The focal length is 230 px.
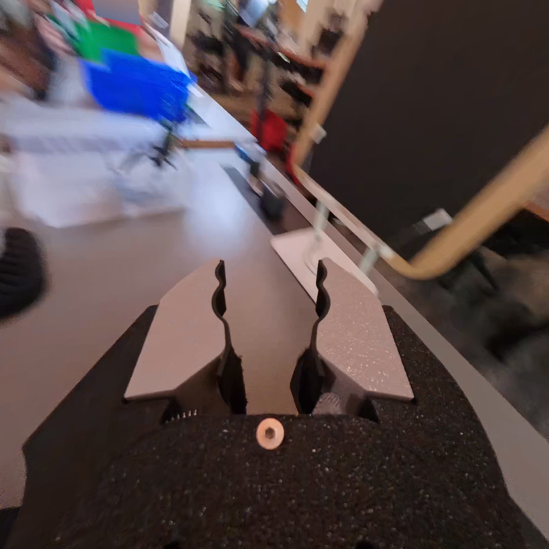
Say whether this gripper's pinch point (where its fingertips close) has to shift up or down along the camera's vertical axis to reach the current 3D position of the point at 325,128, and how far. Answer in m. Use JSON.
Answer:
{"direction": "up", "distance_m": 0.249}

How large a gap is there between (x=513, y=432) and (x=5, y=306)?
0.798 m

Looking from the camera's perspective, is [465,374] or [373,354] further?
[465,374]

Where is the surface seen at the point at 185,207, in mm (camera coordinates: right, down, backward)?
(-219, -165, -566)

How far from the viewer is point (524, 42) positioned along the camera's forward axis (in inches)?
9.22

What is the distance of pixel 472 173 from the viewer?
0.273m

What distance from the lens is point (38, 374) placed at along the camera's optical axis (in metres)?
0.292

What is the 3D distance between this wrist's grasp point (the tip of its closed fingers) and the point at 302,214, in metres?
0.551

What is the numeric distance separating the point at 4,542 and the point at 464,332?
6.341 feet

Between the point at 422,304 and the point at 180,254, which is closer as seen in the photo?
the point at 180,254

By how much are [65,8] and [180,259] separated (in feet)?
4.438

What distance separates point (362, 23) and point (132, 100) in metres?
0.729

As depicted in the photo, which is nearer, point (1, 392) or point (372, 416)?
point (372, 416)

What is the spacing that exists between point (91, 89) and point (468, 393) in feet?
4.006

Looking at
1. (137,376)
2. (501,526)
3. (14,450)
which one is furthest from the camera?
(14,450)

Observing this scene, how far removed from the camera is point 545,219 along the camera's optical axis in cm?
109.3

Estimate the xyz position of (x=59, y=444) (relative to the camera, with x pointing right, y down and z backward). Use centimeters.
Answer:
(-4.8, 3.8, -5.1)

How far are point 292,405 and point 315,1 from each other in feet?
14.854

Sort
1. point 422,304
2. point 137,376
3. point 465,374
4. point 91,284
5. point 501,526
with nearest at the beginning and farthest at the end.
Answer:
point 501,526 → point 137,376 → point 91,284 → point 465,374 → point 422,304

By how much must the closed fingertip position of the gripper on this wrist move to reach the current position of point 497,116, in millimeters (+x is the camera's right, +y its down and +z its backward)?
(247, -165, -108)

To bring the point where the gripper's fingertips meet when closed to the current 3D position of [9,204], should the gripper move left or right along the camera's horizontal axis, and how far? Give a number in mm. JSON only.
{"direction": "left", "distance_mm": 519}

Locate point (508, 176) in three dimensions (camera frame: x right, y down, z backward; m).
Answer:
(0.256, -0.107, -0.252)

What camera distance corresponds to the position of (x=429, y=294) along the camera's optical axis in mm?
1643

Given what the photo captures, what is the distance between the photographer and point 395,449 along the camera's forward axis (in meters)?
0.048

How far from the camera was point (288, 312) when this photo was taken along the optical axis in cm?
43.5

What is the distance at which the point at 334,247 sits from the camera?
58.5cm

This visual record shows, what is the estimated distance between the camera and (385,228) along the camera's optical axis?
35.1 cm
